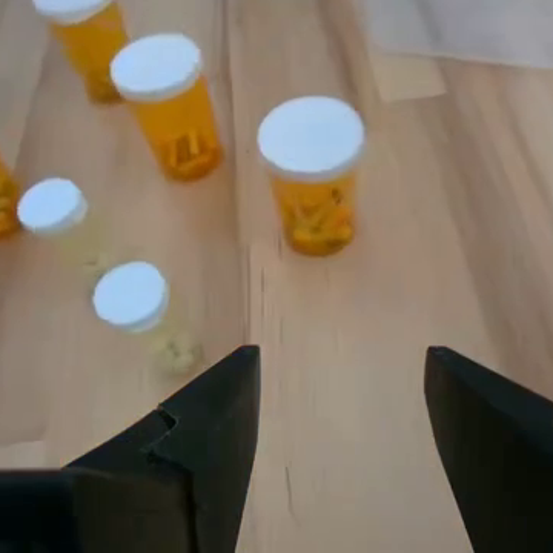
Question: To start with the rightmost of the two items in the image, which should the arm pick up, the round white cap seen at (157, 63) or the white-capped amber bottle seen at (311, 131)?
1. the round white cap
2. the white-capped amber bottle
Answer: 2.

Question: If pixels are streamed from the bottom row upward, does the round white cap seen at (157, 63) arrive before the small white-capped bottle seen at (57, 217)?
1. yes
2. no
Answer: 2.

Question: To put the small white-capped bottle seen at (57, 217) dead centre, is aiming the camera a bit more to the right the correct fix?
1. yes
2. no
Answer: 2.

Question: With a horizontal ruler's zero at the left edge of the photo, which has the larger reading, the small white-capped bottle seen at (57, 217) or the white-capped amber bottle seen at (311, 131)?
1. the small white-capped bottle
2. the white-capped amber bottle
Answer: 2.

